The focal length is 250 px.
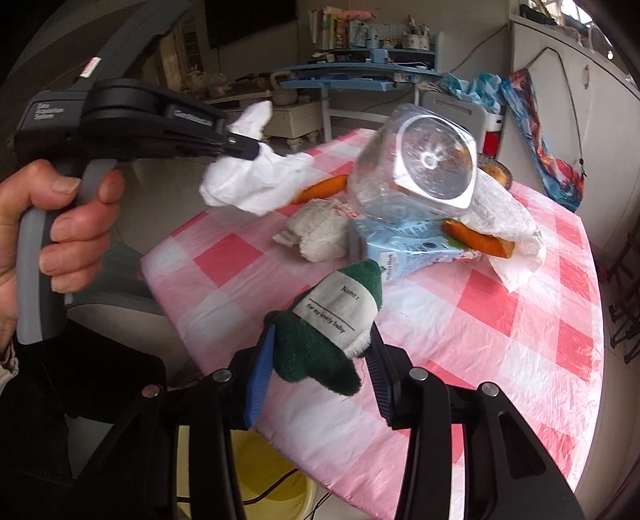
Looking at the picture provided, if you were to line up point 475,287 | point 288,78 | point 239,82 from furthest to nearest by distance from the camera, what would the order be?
point 239,82 → point 288,78 → point 475,287

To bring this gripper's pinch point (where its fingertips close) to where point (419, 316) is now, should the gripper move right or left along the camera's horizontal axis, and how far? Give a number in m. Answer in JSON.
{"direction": "right", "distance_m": 0.069}

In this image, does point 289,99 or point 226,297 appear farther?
point 289,99

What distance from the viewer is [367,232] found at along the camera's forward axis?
0.178 meters

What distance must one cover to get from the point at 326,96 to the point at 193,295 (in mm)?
1777

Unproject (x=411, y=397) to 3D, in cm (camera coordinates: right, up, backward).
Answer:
(2.9, -4.2, -7.0)

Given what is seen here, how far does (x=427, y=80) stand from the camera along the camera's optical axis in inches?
39.88

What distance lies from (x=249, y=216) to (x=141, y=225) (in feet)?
4.766

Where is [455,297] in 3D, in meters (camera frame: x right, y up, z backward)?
(0.105, -0.021, -0.173)

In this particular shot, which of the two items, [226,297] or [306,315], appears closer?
[306,315]

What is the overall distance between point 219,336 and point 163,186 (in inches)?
75.94

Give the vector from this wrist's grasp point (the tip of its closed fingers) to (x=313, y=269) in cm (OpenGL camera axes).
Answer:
(-0.8, 3.8, -7.0)

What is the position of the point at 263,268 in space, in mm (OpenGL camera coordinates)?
(-50, 2, -202)

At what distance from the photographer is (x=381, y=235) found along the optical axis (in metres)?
0.174

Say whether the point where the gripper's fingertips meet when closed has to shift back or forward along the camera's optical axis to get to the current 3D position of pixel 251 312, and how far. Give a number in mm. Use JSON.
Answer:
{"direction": "forward", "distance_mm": 45}

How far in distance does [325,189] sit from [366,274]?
0.185m

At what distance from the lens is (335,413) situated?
0.126 meters

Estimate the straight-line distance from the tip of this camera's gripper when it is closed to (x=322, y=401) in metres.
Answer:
0.040

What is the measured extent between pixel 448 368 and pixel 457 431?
4.4 cm

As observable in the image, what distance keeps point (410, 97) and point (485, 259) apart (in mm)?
1553

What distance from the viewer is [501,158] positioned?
0.970m

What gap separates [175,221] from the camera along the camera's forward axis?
3.937 ft

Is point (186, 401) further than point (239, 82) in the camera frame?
No

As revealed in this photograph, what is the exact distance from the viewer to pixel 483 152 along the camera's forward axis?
3.323 feet

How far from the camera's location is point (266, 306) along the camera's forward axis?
0.177 meters

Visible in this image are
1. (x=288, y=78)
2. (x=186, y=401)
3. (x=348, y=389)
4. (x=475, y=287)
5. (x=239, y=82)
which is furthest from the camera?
(x=239, y=82)

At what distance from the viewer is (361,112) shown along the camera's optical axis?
4.728ft
